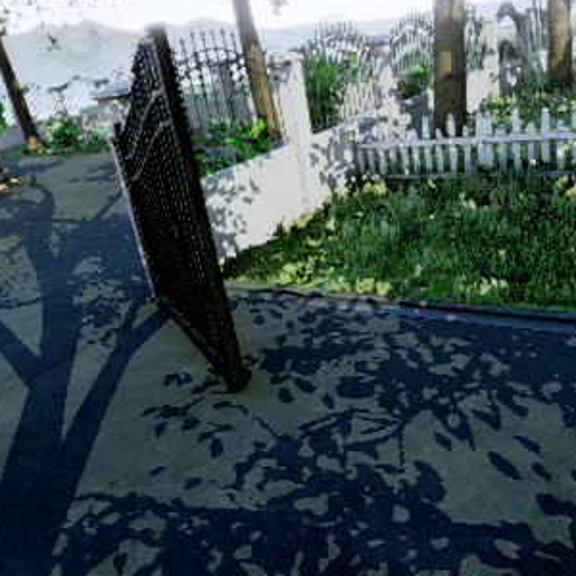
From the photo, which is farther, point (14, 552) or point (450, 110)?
point (450, 110)

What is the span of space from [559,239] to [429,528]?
4.69 meters

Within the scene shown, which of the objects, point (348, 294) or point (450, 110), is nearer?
point (348, 294)

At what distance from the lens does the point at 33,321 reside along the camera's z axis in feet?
26.0

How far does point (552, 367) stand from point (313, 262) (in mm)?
3954

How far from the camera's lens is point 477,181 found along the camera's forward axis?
10016 millimetres

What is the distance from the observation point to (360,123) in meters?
11.3

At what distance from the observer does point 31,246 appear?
11655 millimetres

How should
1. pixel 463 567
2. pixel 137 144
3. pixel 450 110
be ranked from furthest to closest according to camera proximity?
pixel 450 110 > pixel 137 144 > pixel 463 567

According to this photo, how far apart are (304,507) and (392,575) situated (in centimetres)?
78

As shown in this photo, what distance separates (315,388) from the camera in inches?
205

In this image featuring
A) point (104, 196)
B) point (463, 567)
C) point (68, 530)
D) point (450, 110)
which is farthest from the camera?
point (104, 196)

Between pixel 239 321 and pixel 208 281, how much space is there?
161 cm

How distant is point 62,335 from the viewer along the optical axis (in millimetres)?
7330

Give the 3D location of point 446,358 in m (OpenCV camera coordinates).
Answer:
(1.39, 0.61, 5.26)

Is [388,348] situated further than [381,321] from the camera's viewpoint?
No

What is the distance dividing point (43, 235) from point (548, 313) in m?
9.98

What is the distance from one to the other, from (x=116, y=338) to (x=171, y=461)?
105 inches

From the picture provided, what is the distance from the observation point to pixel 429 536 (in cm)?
347

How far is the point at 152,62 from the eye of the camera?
4614 millimetres

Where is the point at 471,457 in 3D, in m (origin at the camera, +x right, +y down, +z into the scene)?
(1.23, 1.13, 4.02)

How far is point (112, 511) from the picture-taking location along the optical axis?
166 inches

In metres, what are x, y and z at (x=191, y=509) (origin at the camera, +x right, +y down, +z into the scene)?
(-0.62, 1.45, 4.08)
